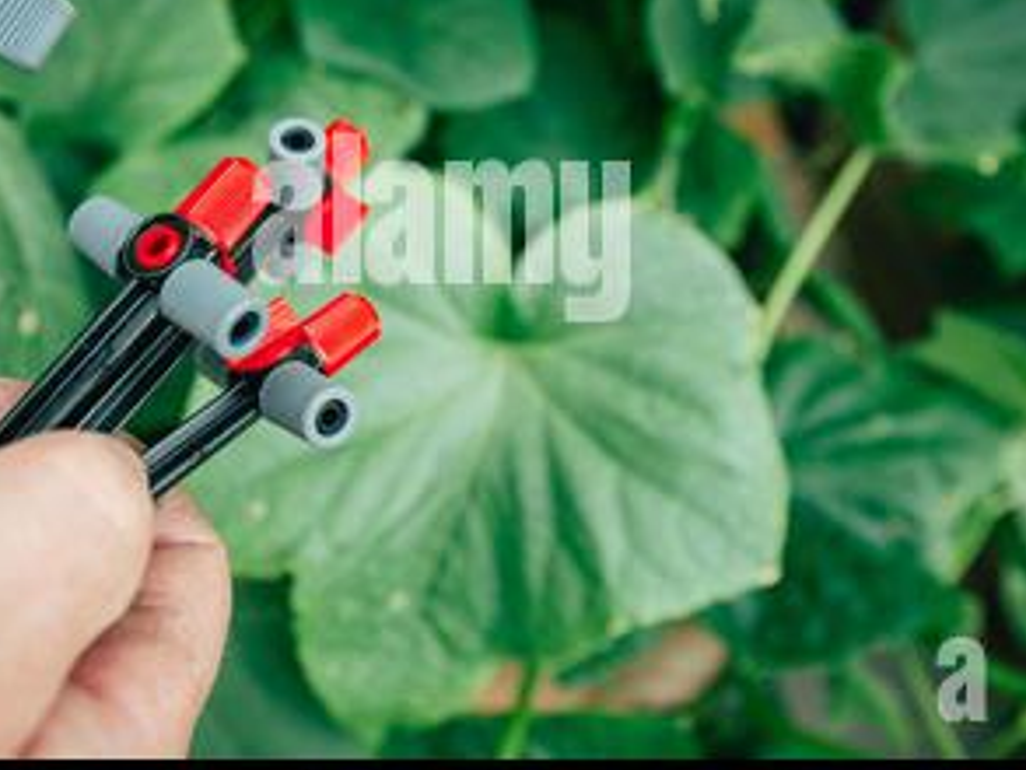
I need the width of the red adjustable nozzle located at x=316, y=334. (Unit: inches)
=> 0.4 in
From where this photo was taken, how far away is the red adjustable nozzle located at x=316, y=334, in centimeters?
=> 35.4 cm
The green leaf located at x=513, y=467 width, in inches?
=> 4.9 in
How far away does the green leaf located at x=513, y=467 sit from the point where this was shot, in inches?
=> 21.3 in
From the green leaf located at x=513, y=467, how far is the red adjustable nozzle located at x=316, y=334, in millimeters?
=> 195 mm
